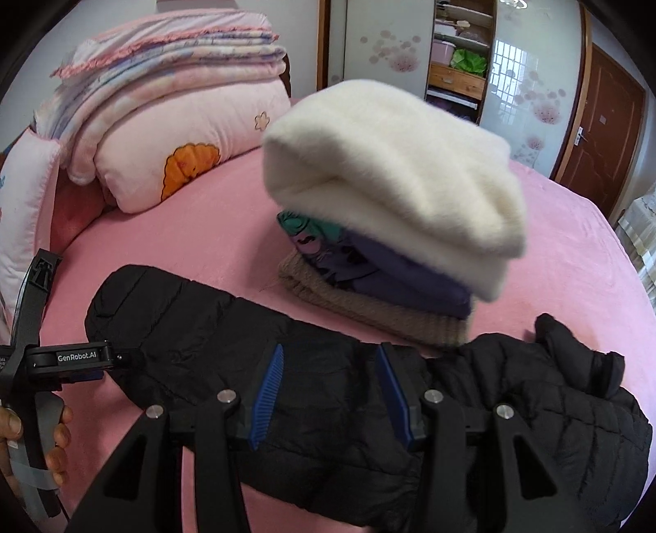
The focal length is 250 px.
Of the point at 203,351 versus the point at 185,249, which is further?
the point at 185,249

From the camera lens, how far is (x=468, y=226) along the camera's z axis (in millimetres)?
169

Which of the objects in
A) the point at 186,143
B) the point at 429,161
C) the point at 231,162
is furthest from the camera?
the point at 231,162

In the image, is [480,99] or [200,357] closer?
[200,357]

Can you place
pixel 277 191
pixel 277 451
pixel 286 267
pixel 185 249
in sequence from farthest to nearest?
pixel 185 249, pixel 286 267, pixel 277 191, pixel 277 451

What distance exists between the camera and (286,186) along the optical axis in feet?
0.72

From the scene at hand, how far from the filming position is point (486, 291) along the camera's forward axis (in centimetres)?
19.1

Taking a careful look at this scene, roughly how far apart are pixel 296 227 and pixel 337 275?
7.3cm

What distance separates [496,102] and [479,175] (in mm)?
1864

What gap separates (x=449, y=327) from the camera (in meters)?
0.24

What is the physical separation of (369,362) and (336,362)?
3.0 centimetres

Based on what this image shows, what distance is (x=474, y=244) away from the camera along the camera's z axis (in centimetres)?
17.0

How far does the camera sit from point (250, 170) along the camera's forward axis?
572 mm

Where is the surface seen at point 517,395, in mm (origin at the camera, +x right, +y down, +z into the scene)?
(178, 117, 161)

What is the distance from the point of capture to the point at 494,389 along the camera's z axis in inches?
6.69

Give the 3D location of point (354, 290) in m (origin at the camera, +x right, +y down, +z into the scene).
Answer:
(0.030, 0.027, 0.284)

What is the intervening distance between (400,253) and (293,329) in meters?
0.13

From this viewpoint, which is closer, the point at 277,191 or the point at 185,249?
the point at 277,191

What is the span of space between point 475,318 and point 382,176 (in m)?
0.24

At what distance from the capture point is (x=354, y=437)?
156mm

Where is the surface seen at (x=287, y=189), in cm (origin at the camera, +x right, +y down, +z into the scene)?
(-3.7, -7.1, 22.4)

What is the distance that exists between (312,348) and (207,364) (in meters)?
0.10

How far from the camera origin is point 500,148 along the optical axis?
0.837ft
